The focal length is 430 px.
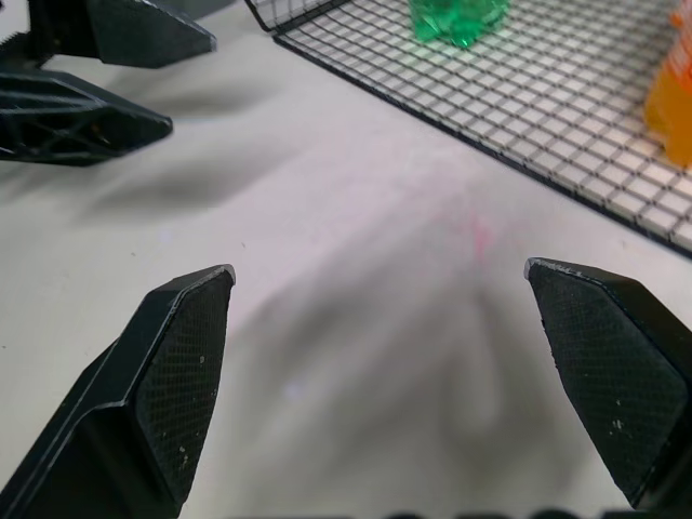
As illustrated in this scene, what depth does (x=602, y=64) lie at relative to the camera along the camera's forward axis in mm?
232

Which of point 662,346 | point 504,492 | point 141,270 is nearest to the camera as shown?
point 662,346

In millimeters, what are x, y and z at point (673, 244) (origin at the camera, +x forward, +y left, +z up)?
(156, -122, 5)

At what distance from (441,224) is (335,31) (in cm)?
19.6

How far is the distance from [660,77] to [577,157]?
4.5 cm

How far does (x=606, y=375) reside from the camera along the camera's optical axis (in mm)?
74

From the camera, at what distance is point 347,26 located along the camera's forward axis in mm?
299

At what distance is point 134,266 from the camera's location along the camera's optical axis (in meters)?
0.178

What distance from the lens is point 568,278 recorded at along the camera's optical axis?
0.084 meters

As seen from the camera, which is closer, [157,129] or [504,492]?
[504,492]

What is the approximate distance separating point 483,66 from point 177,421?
0.823ft

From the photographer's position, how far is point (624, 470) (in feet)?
0.227

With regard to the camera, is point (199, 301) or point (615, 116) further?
point (615, 116)

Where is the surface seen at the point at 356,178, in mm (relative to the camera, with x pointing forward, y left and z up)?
(198, -7, 36)

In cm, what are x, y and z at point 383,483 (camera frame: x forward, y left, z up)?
(11.6, -1.2, -6.2)

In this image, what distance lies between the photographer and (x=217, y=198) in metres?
0.199

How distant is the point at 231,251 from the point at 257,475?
0.290 feet

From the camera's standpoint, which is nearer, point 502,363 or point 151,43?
point 502,363

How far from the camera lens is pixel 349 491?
0.381ft

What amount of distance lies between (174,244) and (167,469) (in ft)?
0.430

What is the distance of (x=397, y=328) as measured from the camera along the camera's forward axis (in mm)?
147

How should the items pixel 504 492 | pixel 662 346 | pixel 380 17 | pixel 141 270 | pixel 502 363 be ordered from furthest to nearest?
pixel 380 17, pixel 141 270, pixel 502 363, pixel 504 492, pixel 662 346

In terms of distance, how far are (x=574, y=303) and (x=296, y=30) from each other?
0.291 metres
